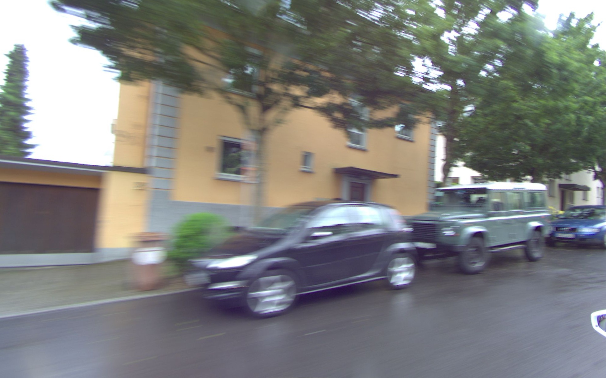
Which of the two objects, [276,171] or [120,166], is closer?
[120,166]

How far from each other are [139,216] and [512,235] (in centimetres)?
981

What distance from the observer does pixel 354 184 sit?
42.4ft

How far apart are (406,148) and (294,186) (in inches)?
255

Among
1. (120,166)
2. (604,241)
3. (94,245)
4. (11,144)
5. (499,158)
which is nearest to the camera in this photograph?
(120,166)

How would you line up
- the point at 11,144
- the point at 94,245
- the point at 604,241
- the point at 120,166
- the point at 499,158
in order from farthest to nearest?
the point at 11,144, the point at 499,158, the point at 604,241, the point at 94,245, the point at 120,166

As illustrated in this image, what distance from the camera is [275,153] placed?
10998 millimetres

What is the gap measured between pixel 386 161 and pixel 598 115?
32.8ft

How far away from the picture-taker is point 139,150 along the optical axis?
948 centimetres

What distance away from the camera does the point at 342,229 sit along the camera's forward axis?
527 cm

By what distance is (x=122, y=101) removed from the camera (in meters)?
9.28

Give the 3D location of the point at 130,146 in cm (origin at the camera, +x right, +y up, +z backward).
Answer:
(-527, 130, -935)

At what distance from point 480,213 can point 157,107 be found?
29.1ft

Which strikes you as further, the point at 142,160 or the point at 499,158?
the point at 499,158

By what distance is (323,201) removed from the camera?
1215cm

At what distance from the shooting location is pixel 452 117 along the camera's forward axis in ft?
35.2

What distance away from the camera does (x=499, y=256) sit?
827 centimetres

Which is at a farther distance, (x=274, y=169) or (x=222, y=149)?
(x=222, y=149)

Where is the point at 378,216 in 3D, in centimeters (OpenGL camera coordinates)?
(131, -44, -557)

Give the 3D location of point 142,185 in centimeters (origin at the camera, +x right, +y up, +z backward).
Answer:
(-457, 17, -874)

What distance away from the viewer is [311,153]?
38.9 feet

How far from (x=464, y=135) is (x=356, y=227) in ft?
31.8

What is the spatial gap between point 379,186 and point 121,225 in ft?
32.7
